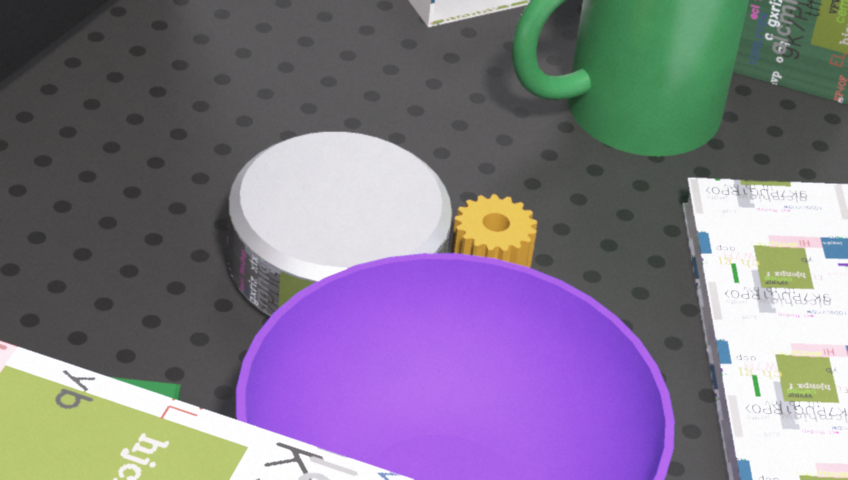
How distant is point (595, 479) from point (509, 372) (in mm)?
55

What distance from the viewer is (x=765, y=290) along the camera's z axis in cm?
86.4

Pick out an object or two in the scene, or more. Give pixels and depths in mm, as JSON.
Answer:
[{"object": "gear", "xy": [495, 230], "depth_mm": 885}]

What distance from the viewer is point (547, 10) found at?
891 mm

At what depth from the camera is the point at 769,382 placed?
2.718 feet

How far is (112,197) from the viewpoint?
89.4 cm

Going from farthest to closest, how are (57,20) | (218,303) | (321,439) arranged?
(57,20), (218,303), (321,439)

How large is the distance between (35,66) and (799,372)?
13.68 inches

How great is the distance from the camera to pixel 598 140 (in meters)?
0.944

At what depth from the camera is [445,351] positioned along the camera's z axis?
82.1 cm

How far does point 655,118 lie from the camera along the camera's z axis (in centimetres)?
92.6

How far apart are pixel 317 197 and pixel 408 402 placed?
3.55 inches

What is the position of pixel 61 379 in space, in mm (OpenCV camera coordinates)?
(-88, 34, 545)

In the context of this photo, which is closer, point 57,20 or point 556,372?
point 556,372

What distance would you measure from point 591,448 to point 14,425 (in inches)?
12.12

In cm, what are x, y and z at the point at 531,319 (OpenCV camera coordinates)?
(3.9, 2.9, 81.4)

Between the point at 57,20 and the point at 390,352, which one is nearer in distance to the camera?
the point at 390,352

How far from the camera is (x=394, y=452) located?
0.802 metres
